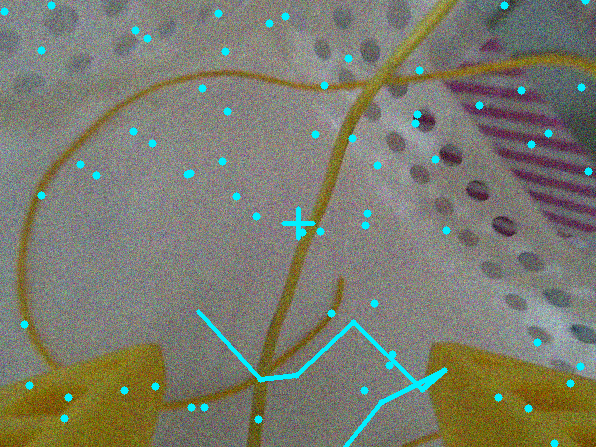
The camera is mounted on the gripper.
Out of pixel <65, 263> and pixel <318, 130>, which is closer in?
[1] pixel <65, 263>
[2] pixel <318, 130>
[1] pixel <65, 263>
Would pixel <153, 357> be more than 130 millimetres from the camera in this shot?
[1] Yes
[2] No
[2] No
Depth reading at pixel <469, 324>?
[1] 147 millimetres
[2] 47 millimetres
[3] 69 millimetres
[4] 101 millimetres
[1] 147 millimetres
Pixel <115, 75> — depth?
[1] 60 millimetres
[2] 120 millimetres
[2] 120 millimetres
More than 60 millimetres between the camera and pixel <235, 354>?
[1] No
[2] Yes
[2] Yes
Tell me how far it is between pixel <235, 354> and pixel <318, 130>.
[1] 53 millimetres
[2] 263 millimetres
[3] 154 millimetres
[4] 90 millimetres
[4] 90 millimetres
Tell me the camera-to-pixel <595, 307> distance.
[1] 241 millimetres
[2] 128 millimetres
[2] 128 millimetres
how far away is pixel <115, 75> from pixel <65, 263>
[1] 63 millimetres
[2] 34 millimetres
[1] 63 millimetres
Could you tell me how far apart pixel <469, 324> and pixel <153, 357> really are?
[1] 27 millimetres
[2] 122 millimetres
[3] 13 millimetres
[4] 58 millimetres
[2] 122 millimetres
